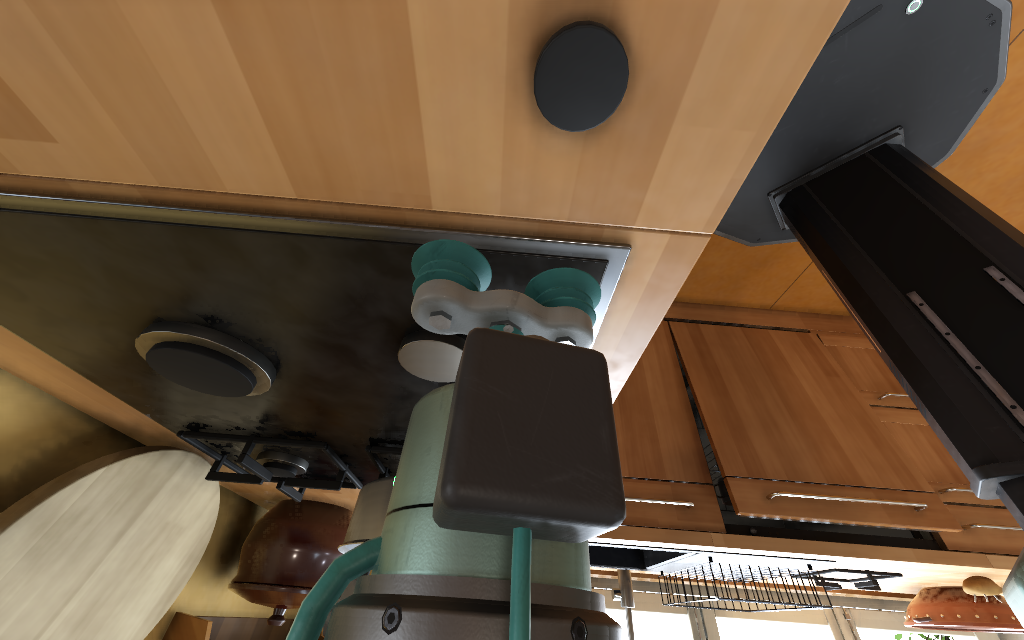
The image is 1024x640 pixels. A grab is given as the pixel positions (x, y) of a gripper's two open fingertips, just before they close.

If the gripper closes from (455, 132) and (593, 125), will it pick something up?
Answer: No

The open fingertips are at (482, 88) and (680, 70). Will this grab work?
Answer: Yes

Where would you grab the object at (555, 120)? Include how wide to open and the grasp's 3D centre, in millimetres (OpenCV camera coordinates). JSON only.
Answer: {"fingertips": [[511, 101], [654, 50]], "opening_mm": 62, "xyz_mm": [29, -105, 158]}

